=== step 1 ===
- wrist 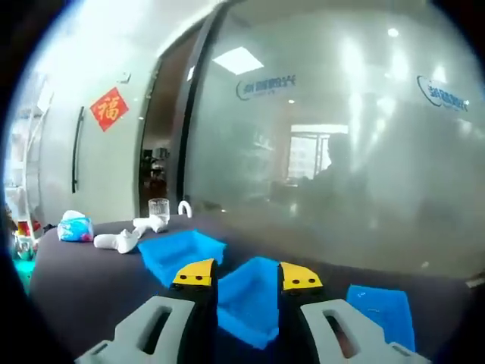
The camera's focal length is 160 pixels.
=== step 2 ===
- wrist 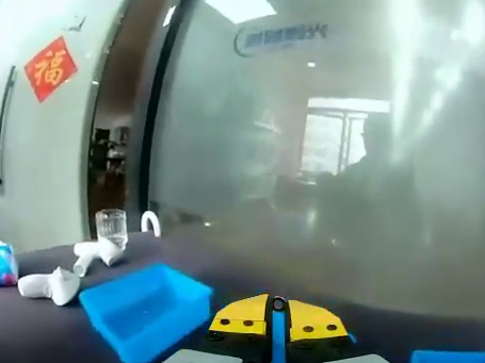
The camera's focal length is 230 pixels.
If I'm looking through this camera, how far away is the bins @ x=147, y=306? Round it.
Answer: About 29cm.
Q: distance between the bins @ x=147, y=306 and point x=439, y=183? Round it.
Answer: It's about 51cm.
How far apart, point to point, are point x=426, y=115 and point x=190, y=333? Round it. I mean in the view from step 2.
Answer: Around 49cm, point to point.
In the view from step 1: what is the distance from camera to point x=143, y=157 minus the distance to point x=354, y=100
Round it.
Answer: My estimate is 98cm.
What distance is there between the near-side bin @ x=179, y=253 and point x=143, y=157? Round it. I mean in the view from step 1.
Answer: They're about 139cm apart.
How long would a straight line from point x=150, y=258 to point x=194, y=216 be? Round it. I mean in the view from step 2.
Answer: They're about 17cm apart.
